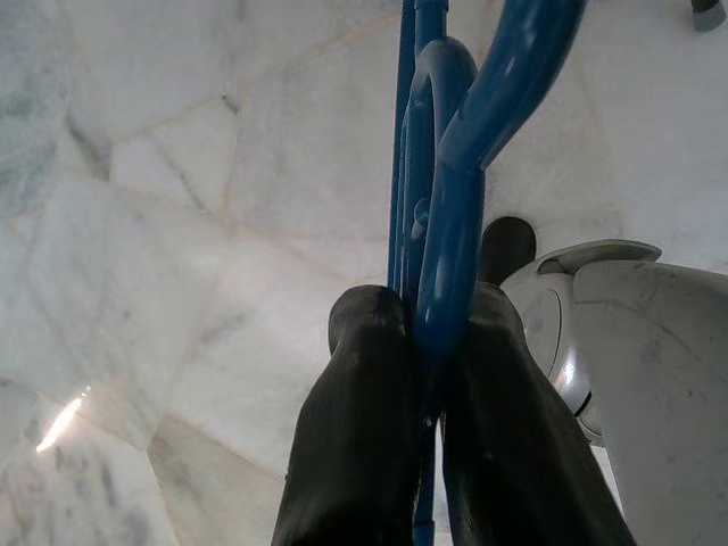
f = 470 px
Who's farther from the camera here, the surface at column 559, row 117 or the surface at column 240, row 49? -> The surface at column 240, row 49.
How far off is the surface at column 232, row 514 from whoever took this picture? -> About 72 centimetres.
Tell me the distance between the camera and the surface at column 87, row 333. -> About 76 centimetres.
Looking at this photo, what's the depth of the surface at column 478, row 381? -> About 6 centimetres.
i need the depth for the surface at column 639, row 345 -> About 18 centimetres.
